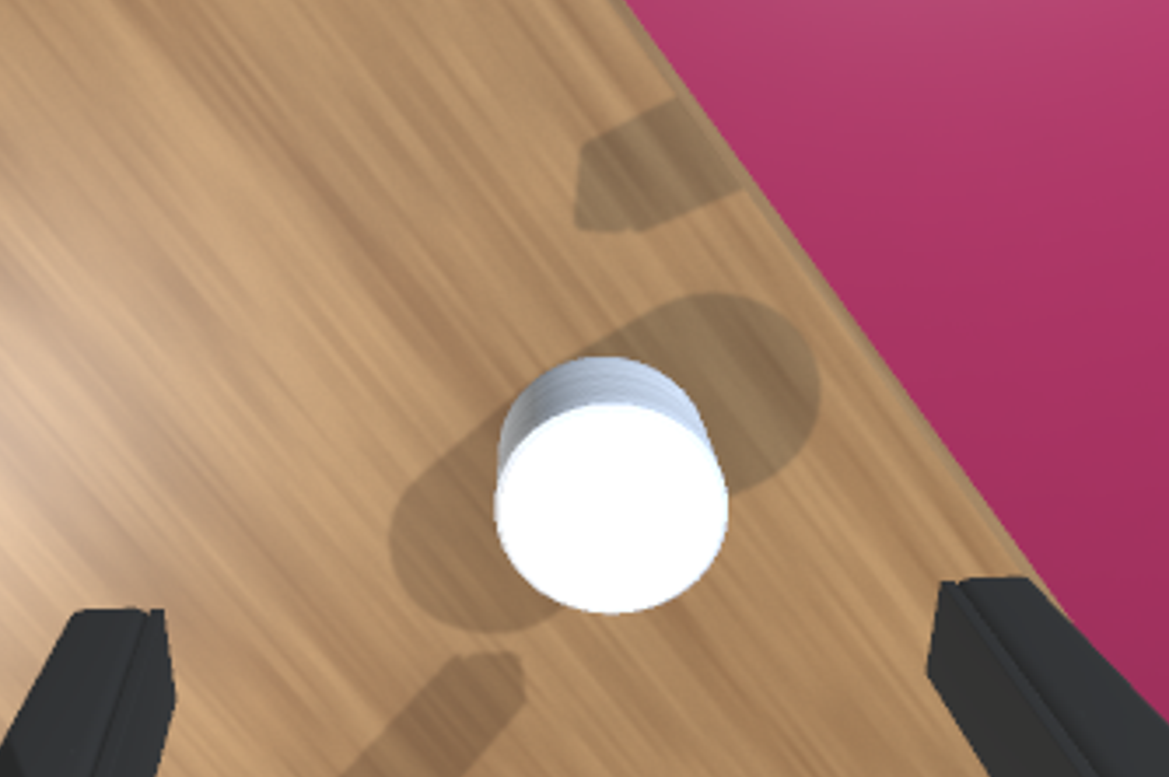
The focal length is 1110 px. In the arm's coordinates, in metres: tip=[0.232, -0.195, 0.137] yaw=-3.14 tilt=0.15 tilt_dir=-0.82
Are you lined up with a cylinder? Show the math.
Cylinder: pixel (607, 488)
Where the gripper would land: (546, 463)
Error right in the image ≈ 0.009 m
Error up in the image ≈ -0.003 m
Image right, in the arm's axes = (cos(yaw), sin(yaw)) = (cos(-3.14), sin(-3.14)) = (-1.000, -0.002)
Image up, in the arm's axes = (-sin(yaw), cos(yaw)) = (0.002, -1.000)
Move = error right · image right + error up · image up = 0.009 · (-1.000, -0.002) + (-0.003) · (0.002, -1.000) = (-0.009, 0.003) m
Goal = tip + move = (0.232, -0.195) + (-0.009, 0.003) = (0.223, -0.192) m
Length of the move = √((-0.009)² + 0.003²) = 0.009 m
Lined up (within 0.02 m)? 0.009 < 0.02, so yes
